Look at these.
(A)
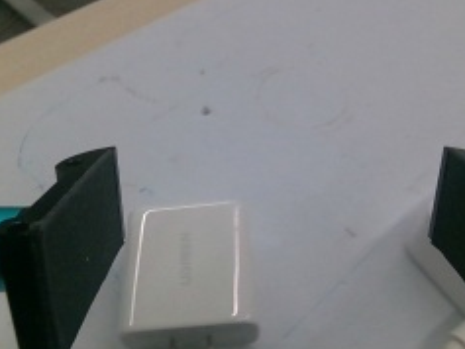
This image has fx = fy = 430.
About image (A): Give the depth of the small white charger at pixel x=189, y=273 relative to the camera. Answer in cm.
14.9 cm

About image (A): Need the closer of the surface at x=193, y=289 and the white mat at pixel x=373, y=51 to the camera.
the surface at x=193, y=289

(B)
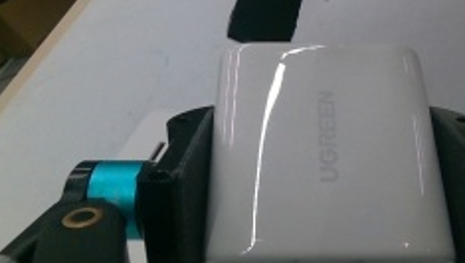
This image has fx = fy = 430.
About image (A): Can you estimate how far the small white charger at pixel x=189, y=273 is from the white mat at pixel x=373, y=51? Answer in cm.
18.7 cm

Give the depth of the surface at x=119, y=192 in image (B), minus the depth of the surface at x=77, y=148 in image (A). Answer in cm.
-14.8 cm

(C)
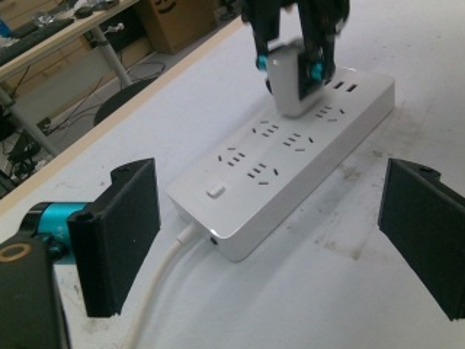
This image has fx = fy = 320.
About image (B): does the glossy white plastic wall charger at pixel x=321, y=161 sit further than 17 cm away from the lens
no

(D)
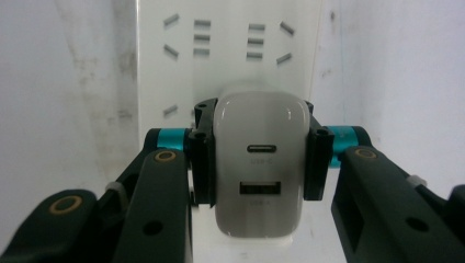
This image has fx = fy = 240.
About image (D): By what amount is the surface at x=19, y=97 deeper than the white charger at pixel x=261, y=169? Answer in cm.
8.2 cm

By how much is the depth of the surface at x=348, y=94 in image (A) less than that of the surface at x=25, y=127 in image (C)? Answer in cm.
130.1 cm

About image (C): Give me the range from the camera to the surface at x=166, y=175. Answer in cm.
32.8 cm

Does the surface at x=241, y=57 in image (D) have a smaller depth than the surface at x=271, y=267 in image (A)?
yes

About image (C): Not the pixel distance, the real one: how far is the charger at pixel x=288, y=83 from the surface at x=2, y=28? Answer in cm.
170.8 cm

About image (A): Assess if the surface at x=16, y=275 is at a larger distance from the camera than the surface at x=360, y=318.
no

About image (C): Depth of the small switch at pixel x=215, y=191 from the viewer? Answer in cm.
24.2 cm

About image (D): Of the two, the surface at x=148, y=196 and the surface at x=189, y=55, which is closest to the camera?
the surface at x=148, y=196

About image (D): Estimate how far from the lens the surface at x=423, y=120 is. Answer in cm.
15.2 cm

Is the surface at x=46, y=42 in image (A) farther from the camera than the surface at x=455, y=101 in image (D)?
yes

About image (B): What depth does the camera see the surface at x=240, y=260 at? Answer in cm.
7.4 cm

